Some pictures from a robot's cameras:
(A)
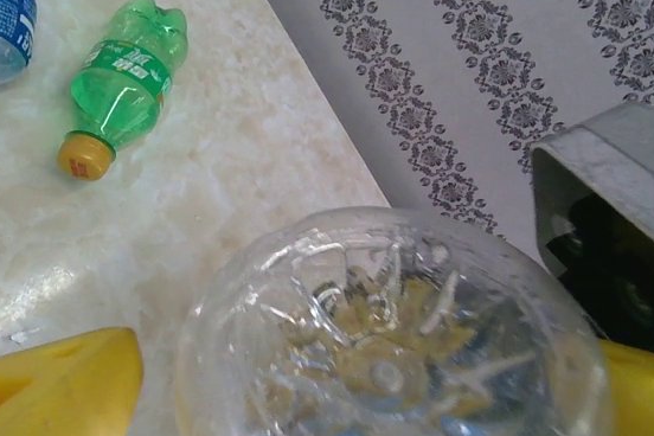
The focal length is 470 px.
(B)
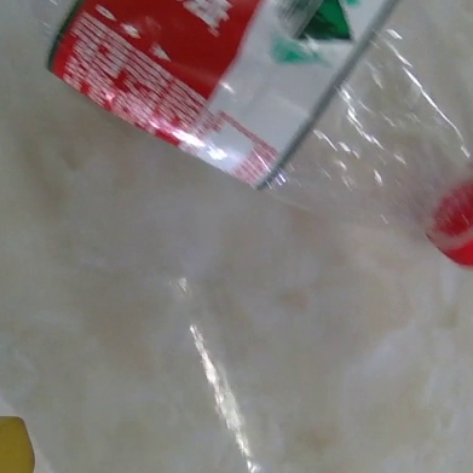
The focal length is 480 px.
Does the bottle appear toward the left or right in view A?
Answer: left
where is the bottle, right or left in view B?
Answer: right
